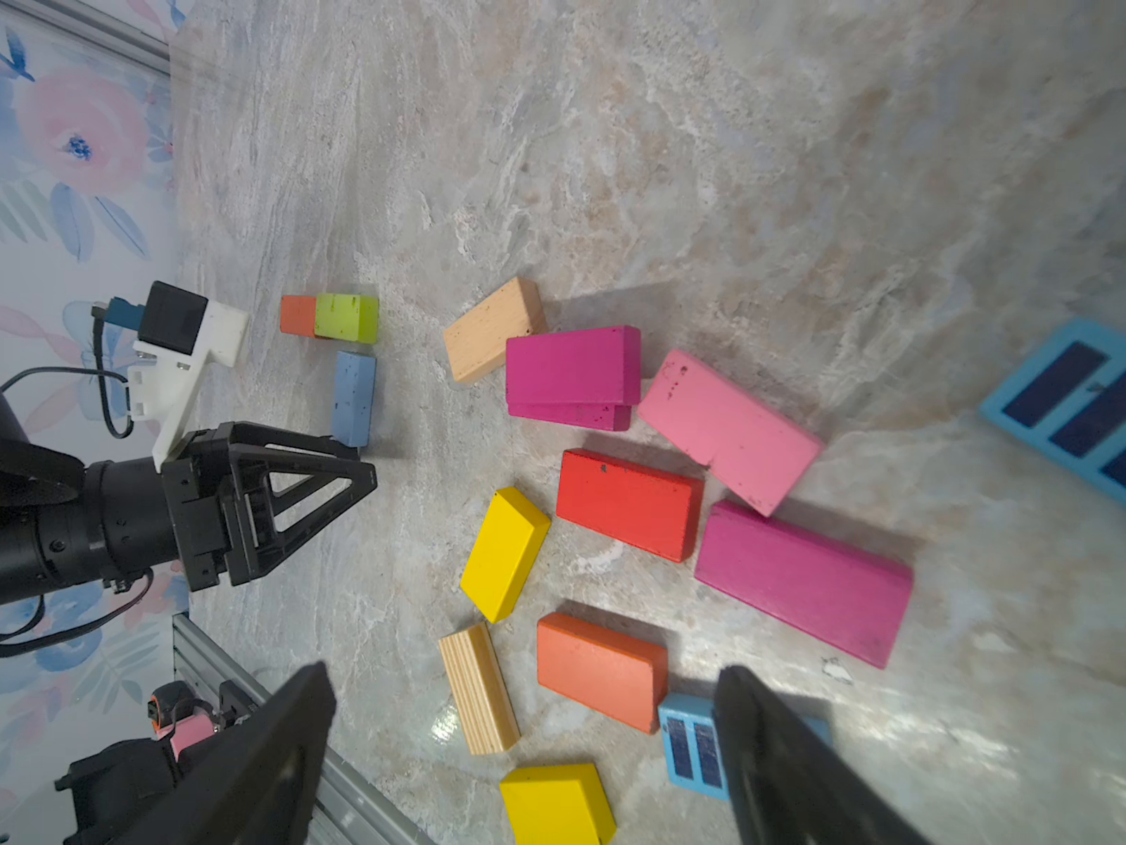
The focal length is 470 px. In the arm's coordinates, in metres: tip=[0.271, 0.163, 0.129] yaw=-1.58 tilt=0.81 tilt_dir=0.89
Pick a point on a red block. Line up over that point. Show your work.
Red block: pixel (633, 503)
Spot straight below the gripper: (713, 570)
Gap right in the image ≈ -0.032 m
Gap up in the image ≈ 0.021 m
Image right, in the arm's axes = (cos(yaw), sin(yaw)) = (cos(-1.58), sin(-1.58)) = (-0.009, -1.000)
Image up, in the arm's axes = (-sin(yaw), cos(yaw)) = (1.000, -0.009)
Move = gap right × image right + gap up × image up = -0.032 × (-0.009, -1.000) + 0.021 × (1.000, -0.009) = (0.021, 0.032) m
Goal = tip + move = (0.271, 0.163) + (0.021, 0.032) = (0.292, 0.195) m
Length of the move = √(0.021² + 0.032²) = 0.038 m
Lined up already (within 0.02 m)? 0.038 ≥ 0.02, so no
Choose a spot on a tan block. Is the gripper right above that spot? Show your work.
Tan block: pixel (507, 315)
Spot straight below the gripper: (713, 570)
Gap right in the image ≈ -0.102 m
Gap up in the image ≈ 0.102 m
Image right, in the arm's axes = (cos(yaw), sin(yaw)) = (cos(-1.58), sin(-1.58)) = (-0.009, -1.000)
Image up, in the arm's axes = (-sin(yaw), cos(yaw)) = (1.000, -0.009)
Move = gap right × image right + gap up × image up = -0.102 × (-0.009, -1.000) + 0.102 × (1.000, -0.009) = (0.103, 0.101) m
Goal = tip + move = (0.271, 0.163) + (0.103, 0.101) = (0.374, 0.264) m
Length of the move = √(0.103² + 0.101²) = 0.144 m
Lined up (within 0.02 m)? 0.144 ≥ 0.02, so no
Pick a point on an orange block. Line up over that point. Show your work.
Orange block: pixel (610, 670)
Spot straight below the gripper: (713, 570)
Gap right in the image ≈ -0.045 m
Gap up in the image ≈ -0.049 m
Image right, in the arm's axes = (cos(yaw), sin(yaw)) = (cos(-1.58), sin(-1.58)) = (-0.009, -1.000)
Image up, in the arm's axes = (-sin(yaw), cos(yaw)) = (1.000, -0.009)
Move = gap right × image right + gap up × image up = -0.045 × (-0.009, -1.000) + (-0.049) × (1.000, -0.009) = (-0.049, 0.045) m
Goal = tip + move = (0.271, 0.163) + (-0.049, 0.045) = (0.222, 0.208) m
Length of the move = √((-0.049)² + 0.045²) = 0.067 m
Lined up already (within 0.02 m)? 0.067 ≥ 0.02, so no
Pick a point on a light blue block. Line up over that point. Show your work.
Light blue block: pixel (352, 412)
Spot straight below the gripper: (713, 570)
Gap right in the image ≈ -0.248 m
Gap up in the image ≈ 0.058 m
Image right, in the arm's axes = (cos(yaw), sin(yaw)) = (cos(-1.58), sin(-1.58)) = (-0.009, -1.000)
Image up, in the arm's axes = (-sin(yaw), cos(yaw)) = (1.000, -0.009)
Move = gap right × image right + gap up × image up = -0.248 × (-0.009, -1.000) + 0.058 × (1.000, -0.009) = (0.060, 0.247) m
Goal = tip + move = (0.271, 0.163) + (0.060, 0.247) = (0.331, 0.410) m
Length of the move = √(0.060² + 0.247²) = 0.254 m
Lined up already (within 0.02 m)? 0.254 ≥ 0.02, so no
